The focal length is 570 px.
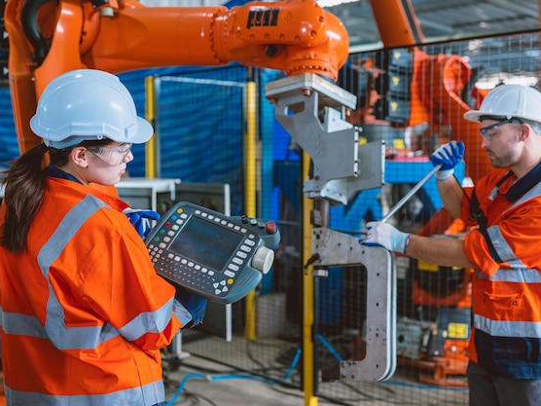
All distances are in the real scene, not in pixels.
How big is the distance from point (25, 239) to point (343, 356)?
4191 mm

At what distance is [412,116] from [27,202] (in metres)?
3.50

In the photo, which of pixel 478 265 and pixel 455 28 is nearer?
pixel 478 265

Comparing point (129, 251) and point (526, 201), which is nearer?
point (129, 251)

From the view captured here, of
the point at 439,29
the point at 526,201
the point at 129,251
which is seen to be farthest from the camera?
the point at 439,29

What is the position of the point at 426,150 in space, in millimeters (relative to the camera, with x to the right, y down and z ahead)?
(1708, -574, 6245)

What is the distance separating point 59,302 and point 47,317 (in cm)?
9

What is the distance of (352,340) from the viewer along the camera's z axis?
18.6ft

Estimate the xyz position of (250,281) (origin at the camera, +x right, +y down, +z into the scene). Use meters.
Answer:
(-0.07, 0.27, 1.95)

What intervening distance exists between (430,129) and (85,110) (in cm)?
369

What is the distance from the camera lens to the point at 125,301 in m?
1.77

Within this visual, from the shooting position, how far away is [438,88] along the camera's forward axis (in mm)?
4538

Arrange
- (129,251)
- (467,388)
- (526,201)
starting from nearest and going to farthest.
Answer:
1. (129,251)
2. (526,201)
3. (467,388)

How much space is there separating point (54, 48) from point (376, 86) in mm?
2530

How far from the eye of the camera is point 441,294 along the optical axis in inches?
193

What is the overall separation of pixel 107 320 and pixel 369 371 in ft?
4.82

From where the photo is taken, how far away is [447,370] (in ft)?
15.6

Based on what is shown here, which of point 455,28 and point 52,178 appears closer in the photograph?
point 52,178

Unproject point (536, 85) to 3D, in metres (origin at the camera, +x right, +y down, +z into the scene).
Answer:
(2.14, -0.95, 4.58)

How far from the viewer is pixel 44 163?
2842mm

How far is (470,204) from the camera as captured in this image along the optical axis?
10.5 ft

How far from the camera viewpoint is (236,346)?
6.09 meters

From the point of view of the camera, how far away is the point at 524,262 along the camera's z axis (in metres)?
2.61
